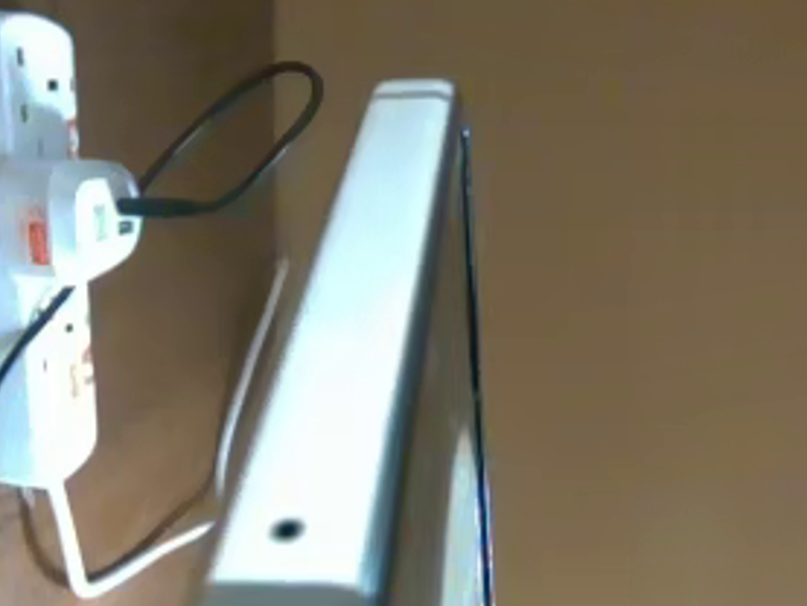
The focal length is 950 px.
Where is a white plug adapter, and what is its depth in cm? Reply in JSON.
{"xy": [50, 237], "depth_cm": 37.8}
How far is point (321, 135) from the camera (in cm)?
77.2
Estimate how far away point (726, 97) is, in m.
0.693
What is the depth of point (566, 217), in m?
0.744
